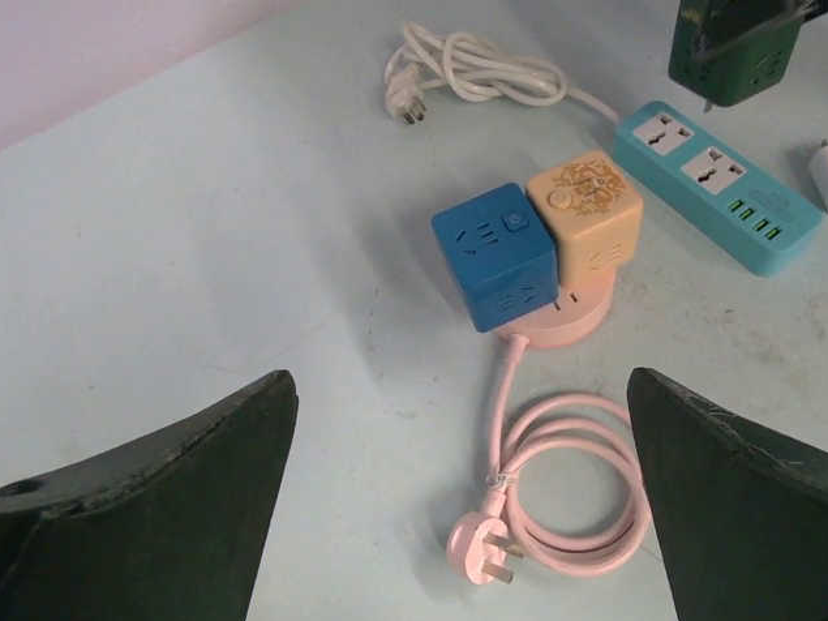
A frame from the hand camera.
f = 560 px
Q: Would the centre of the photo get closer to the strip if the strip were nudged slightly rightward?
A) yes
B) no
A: B
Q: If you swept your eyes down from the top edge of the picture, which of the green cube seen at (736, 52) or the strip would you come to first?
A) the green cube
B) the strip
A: A
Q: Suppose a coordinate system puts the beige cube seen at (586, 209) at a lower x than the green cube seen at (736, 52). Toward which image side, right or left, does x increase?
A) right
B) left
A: A
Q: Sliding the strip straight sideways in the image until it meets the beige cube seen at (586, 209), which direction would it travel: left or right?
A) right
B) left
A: B
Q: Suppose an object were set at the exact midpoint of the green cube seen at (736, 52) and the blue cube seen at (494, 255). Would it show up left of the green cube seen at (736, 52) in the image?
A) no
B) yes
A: B
